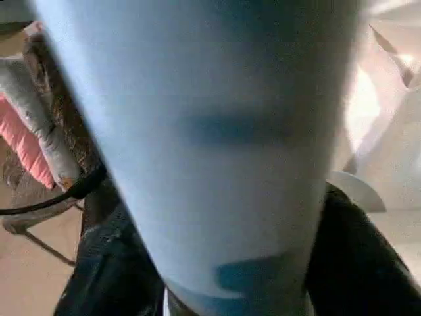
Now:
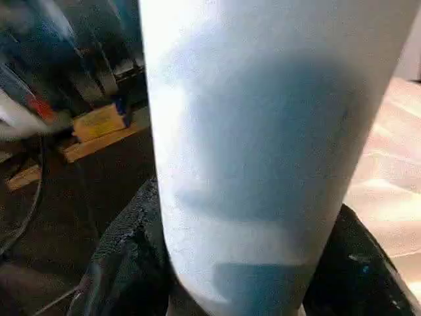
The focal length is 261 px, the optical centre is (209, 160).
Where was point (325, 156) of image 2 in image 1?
moved
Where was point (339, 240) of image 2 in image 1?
on the gripper
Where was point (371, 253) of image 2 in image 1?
on the gripper
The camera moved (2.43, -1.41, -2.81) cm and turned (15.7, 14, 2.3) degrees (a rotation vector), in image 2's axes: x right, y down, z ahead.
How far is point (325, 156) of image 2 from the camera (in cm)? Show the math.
Match in image 1: it moved, so can't triangulate
Estimated depth ≈ 5.2 cm
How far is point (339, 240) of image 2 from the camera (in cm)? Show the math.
Match in image 1: it moves with the camera, so can't triangulate
Estimated depth ≈ 6.8 cm
